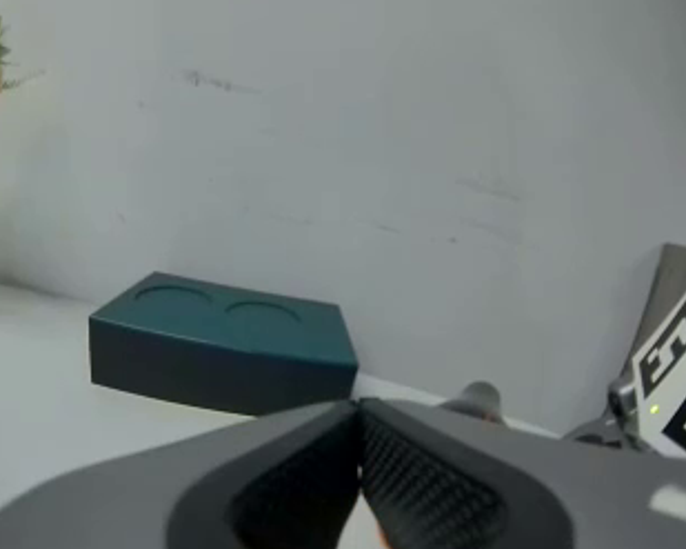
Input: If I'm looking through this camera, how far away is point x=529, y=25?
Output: 15.7 inches
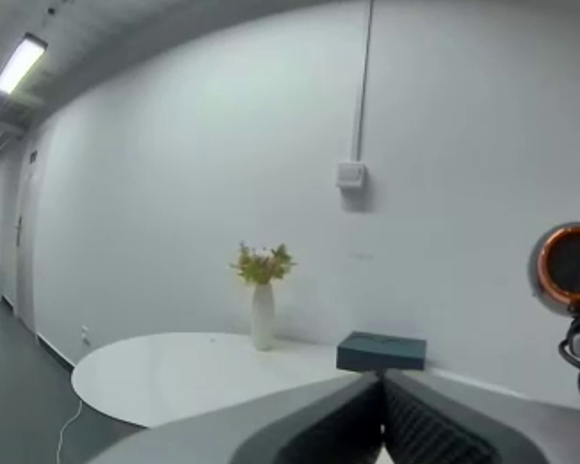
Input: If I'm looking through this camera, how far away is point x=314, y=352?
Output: 31.8 inches
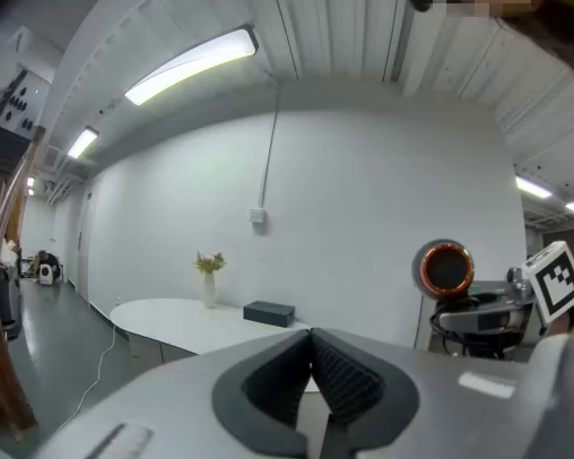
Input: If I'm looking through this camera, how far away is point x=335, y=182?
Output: 37.6 inches
